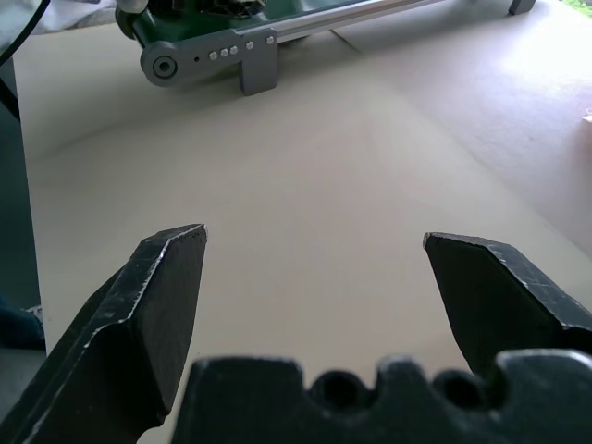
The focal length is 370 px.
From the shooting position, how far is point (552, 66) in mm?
431

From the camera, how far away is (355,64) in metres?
0.409

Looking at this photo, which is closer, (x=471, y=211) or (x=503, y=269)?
(x=503, y=269)

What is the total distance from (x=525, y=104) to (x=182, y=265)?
0.428 m

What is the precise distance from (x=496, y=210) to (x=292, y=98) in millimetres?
215

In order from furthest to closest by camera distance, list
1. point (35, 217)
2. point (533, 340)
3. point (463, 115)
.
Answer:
point (463, 115)
point (35, 217)
point (533, 340)

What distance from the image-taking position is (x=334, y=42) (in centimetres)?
43.4

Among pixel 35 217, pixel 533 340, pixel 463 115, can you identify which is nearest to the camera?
pixel 533 340

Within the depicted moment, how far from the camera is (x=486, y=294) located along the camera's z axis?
2.96 inches

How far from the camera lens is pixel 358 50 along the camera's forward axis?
1.396ft

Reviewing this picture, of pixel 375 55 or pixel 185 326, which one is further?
pixel 375 55

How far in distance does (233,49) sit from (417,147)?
18.5 cm

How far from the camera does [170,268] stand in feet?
0.243

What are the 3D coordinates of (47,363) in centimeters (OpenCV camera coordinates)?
(-3.6, 2.1, 5.4)

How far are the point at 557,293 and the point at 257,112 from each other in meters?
0.323

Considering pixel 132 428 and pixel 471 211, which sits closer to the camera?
pixel 132 428

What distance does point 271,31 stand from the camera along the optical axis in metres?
0.322

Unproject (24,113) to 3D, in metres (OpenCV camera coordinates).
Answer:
(-0.239, -0.097, 0.323)

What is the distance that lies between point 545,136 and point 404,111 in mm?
140

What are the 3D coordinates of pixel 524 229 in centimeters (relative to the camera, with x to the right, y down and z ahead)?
(18.4, 0.6, 28.7)

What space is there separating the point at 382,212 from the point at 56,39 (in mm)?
398

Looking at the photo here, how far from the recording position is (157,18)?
31.3cm

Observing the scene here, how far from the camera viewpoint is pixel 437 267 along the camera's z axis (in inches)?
3.90
